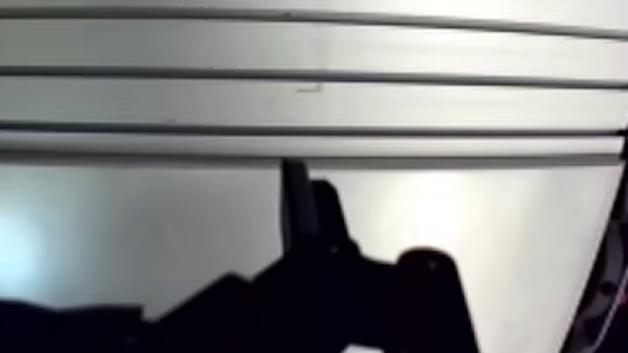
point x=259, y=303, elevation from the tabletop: 16.4 inches
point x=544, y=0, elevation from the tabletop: 0.0 inches
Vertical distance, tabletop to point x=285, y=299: 16.3 inches
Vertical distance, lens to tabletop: 19.7 inches
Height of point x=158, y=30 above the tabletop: 0.0 inches
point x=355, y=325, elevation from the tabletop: 15.9 inches
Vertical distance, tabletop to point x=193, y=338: 16.7 inches
